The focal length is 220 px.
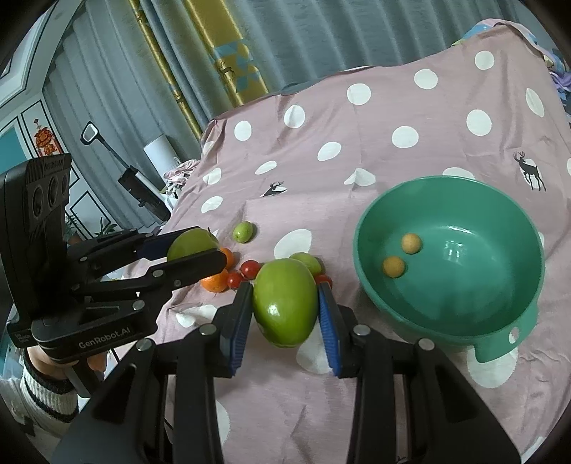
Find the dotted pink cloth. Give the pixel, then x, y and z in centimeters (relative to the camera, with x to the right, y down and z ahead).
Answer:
[393, 107], at (27.1, -31.9, 44.4)

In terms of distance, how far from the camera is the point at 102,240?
0.139 metres

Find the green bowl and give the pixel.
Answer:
(500, 321)

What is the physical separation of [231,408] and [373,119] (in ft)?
2.087

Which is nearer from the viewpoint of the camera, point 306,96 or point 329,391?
point 329,391

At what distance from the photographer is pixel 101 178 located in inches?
62.05

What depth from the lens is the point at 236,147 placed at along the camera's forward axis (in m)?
0.694

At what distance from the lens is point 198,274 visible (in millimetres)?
129

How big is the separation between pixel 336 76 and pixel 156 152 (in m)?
1.074

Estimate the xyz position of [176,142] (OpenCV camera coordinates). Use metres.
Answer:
(-0.715, -0.581, 1.202)

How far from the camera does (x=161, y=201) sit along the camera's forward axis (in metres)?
1.388

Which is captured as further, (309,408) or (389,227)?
(389,227)

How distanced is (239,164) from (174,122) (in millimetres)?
840

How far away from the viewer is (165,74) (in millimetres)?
845

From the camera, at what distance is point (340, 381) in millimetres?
151

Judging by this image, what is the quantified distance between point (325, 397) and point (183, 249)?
0.170 meters

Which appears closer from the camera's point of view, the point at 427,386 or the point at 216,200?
the point at 427,386

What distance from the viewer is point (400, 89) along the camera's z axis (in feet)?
1.383

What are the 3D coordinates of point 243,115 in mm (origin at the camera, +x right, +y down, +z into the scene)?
(-146, -393, 649)
